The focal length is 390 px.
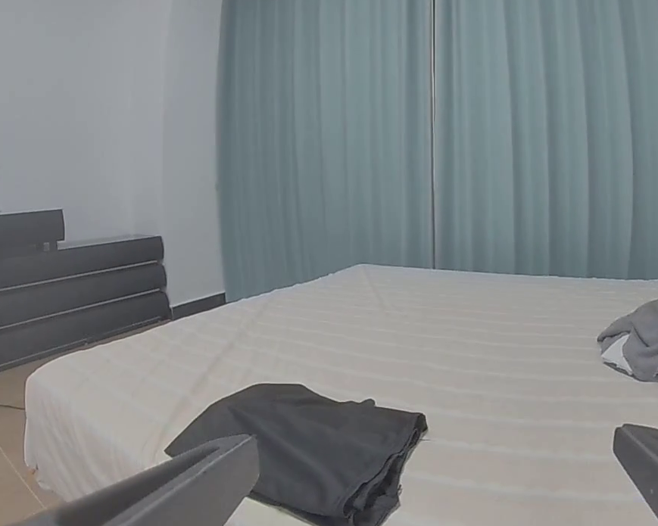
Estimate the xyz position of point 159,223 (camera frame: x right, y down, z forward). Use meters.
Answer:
(-1.119, -0.245, 2.558)

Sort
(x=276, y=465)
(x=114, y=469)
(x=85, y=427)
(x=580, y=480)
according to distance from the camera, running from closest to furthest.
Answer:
(x=580, y=480) → (x=276, y=465) → (x=114, y=469) → (x=85, y=427)

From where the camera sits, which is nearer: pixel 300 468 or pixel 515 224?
pixel 300 468

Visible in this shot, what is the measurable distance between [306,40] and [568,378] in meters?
2.39

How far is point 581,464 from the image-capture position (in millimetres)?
389

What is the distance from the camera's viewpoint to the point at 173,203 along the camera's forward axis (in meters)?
2.57

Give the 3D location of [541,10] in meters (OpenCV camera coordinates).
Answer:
(0.980, -1.248, 1.504)

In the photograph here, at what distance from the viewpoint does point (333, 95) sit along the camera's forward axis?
2215 mm

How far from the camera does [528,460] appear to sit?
42.4 cm

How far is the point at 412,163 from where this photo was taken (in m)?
2.01

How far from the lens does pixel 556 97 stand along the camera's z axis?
1.54 meters

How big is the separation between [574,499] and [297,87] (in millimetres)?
2470

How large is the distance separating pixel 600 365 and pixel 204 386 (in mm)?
749

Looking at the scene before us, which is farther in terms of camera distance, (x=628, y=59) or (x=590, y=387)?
(x=628, y=59)

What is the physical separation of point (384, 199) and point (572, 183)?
3.262 ft

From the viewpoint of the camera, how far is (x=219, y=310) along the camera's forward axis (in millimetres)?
1229

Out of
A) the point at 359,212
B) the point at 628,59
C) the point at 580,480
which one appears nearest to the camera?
the point at 580,480

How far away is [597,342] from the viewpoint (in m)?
0.73

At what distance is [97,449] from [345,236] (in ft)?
6.04

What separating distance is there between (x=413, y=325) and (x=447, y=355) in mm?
220

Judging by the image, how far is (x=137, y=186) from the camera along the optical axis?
8.693 ft

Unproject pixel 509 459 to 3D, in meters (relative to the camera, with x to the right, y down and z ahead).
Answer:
(0.218, 0.255, 0.435)

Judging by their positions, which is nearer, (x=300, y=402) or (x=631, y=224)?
(x=300, y=402)
